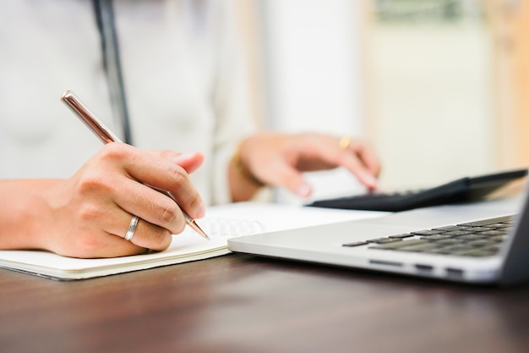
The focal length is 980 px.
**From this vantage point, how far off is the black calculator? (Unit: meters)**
About 0.825 m.

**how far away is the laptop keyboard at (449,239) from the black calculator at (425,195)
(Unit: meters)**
I get 0.242 m.

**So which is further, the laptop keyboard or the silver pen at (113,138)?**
The silver pen is deeper.

